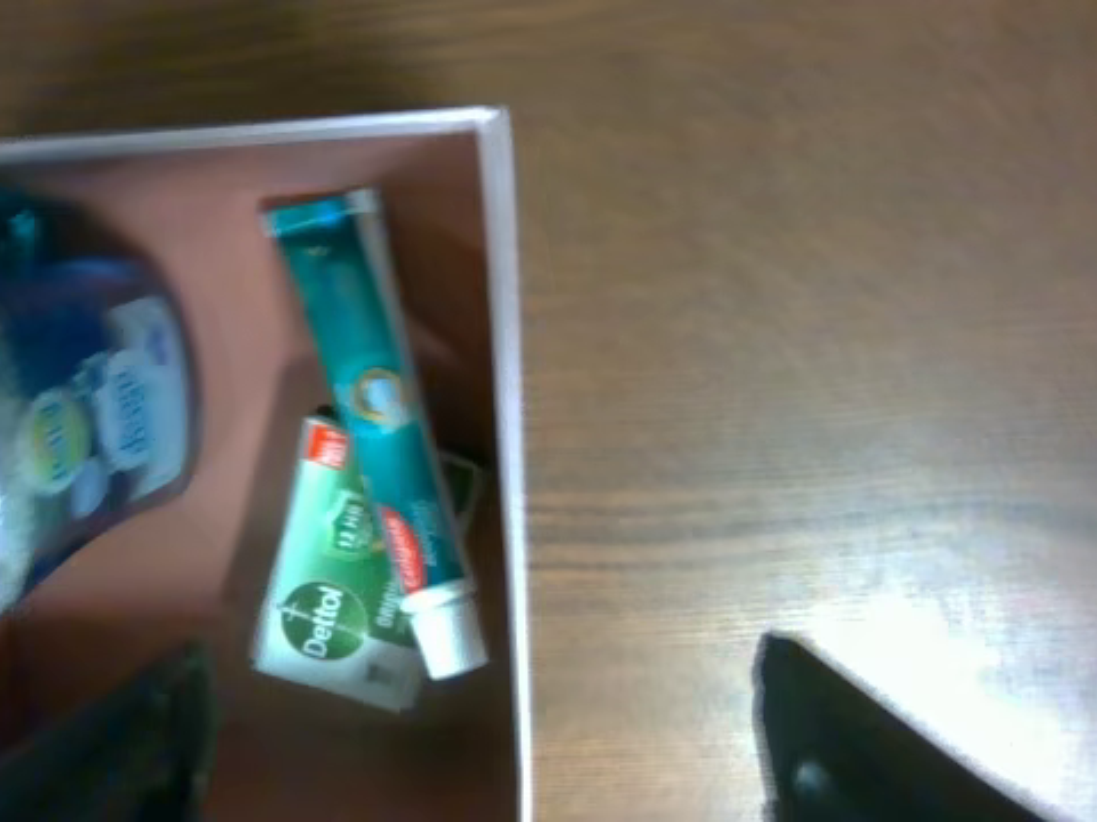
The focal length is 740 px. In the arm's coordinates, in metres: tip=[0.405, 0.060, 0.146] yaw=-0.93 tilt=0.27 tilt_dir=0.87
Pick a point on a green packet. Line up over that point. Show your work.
Green packet: at (332, 638)
Going straight down, the gripper lands at: (499, 438)
Gap right in the image ≈ -0.050 m
Gap up in the image ≈ -0.059 m
Image right, in the arm's axes = (cos(yaw), sin(yaw)) = (cos(-0.93), sin(-0.93)) = (0.598, -0.802)
Image up, in the arm's axes = (-sin(yaw), cos(yaw)) = (0.802, 0.598)
Move = gap right × image right + gap up × image up = -0.050 × (0.598, -0.802) + (-0.059) × (0.802, 0.598) = (-0.077, 0.005) m
Target = tip + move = (0.405, 0.060) + (-0.077, 0.005) = (0.328, 0.065) m
Distance to move = √((-0.077)² + 0.005²) = 0.077 m
Lined up before the move (within 0.02 m)? 0.077 ≥ 0.02, so no
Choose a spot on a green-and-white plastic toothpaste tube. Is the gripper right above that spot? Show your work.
Green-and-white plastic toothpaste tube: at (327, 236)
Going straight down, the gripper lands at: (499, 438)
Gap right in the image ≈ -0.052 m
Gap up in the image ≈ 0.065 m
Image right, in the arm's axes = (cos(yaw), sin(yaw)) = (cos(-0.93), sin(-0.93)) = (0.598, -0.802)
Image up, in the arm's axes = (-sin(yaw), cos(yaw)) = (0.802, 0.598)
Move = gap right × image right + gap up × image up = -0.052 × (0.598, -0.802) + 0.065 × (0.802, 0.598) = (0.021, 0.081) m
Target = tip + move = (0.405, 0.060) + (0.021, 0.081) = (0.426, 0.141) m
Distance to move = √(0.021² + 0.081²) = 0.084 m
Lined up (within 0.02 m)? 0.084 ≥ 0.02, so no
